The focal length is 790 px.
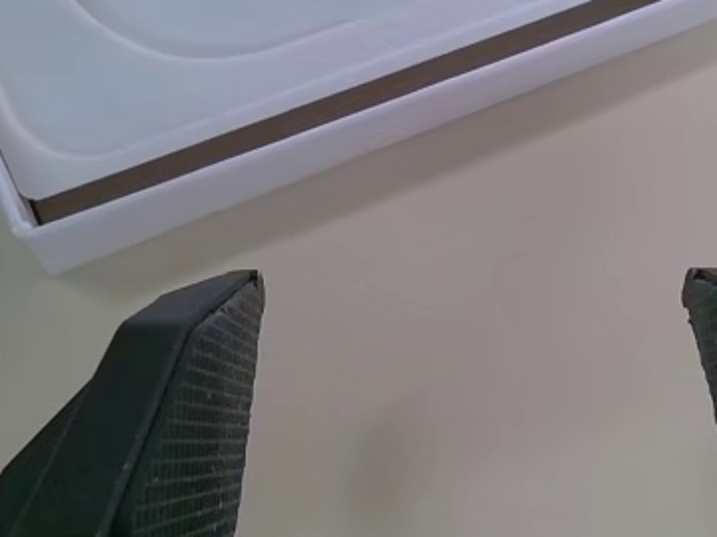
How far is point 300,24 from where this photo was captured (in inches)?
6.73

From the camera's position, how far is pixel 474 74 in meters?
0.161

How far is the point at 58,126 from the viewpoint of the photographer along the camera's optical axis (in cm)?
14.8

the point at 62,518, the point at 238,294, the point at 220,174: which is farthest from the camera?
the point at 220,174

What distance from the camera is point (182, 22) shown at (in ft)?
0.547

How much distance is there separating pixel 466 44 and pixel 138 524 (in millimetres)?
129

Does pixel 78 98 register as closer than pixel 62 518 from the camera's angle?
No

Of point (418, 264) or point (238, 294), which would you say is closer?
point (238, 294)

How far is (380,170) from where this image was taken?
0.166 metres

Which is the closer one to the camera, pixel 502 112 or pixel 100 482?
pixel 100 482

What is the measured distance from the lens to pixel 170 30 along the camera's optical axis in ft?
0.544

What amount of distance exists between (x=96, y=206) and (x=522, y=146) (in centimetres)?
8.9

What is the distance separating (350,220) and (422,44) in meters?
0.040

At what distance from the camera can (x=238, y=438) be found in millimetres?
90

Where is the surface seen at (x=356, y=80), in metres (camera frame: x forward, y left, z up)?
(0.159, 0.000, 0.038)

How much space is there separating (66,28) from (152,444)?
0.114 metres

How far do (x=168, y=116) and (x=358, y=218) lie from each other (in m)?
0.042

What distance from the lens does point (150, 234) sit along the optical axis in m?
0.154

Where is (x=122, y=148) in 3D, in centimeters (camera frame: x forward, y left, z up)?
(14.8, 4.3, 2.2)

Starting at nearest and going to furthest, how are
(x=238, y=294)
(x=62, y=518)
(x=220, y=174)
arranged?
(x=62, y=518), (x=238, y=294), (x=220, y=174)

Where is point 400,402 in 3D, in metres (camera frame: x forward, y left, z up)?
(0.145, -0.008, -0.024)

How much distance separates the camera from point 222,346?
3.35 inches
